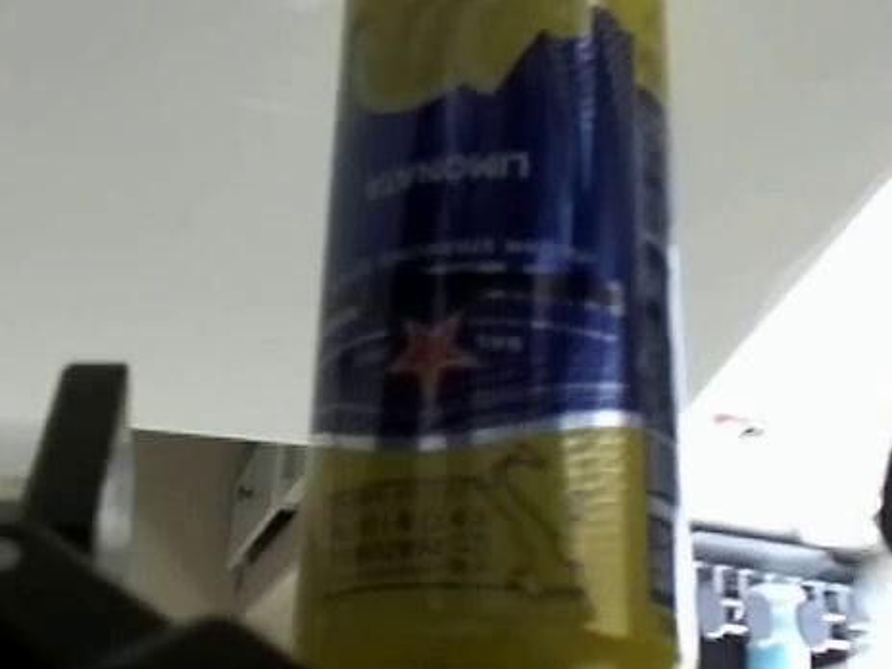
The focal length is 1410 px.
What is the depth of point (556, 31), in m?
0.230
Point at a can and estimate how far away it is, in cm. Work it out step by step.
Location: (500, 243)
Edges: (323, 278), (673, 286)
Size in pixels = sqrt((673 - 323)**2 + (286 - 278)**2) = 350 px
Physical size ~ 5.5 cm
Distance from the camera = focal length * physical size / size in pixels = 1410 * 5.5 / 350 = 22.2 cm
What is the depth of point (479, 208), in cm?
21.8
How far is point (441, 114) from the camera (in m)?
0.227
